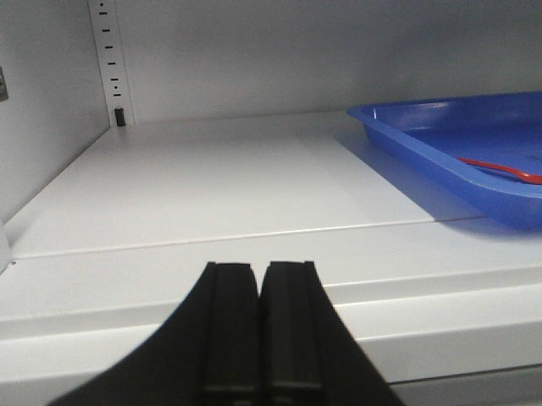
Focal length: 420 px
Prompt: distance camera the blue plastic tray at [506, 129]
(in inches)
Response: 15.9 in.

